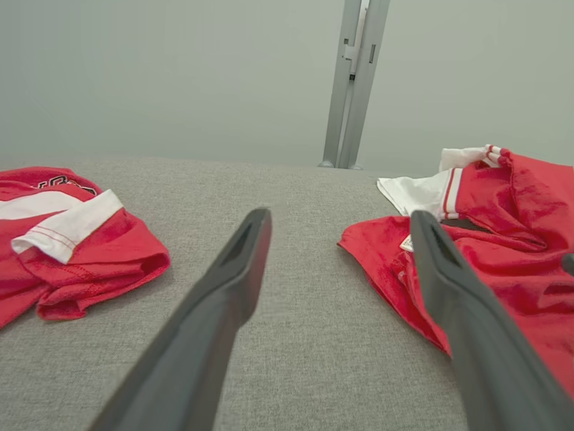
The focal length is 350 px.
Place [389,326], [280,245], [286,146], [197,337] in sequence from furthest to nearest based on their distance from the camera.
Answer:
1. [286,146]
2. [280,245]
3. [389,326]
4. [197,337]

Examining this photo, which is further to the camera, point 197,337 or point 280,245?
point 280,245

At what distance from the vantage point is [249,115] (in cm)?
73.4

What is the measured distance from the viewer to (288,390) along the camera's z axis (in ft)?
0.67

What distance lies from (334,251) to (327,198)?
0.317 ft

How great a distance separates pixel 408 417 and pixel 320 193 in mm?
250

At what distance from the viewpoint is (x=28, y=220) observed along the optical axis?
258 mm

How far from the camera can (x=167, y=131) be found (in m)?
0.74

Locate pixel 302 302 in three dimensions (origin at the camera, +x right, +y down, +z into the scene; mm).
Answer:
(12, 63, 255)

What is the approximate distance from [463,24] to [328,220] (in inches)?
22.70

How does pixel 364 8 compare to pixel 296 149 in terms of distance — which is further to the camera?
pixel 296 149

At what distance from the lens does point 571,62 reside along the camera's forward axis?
26.84 inches

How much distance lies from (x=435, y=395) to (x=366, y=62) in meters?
0.64

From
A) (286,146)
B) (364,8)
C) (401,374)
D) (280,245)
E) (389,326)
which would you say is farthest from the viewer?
(286,146)

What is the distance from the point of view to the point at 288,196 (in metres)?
0.38

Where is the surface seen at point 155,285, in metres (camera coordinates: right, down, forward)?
(-0.093, 0.050, 0.261)

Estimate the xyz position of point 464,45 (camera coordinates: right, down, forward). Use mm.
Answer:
(365, -351, 659)

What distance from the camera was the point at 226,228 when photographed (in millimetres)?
322

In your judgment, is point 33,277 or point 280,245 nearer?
point 33,277

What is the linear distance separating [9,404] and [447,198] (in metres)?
0.34

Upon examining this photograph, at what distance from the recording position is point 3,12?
61.3cm

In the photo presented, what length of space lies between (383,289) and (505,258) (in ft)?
0.33

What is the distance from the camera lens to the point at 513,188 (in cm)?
27.3
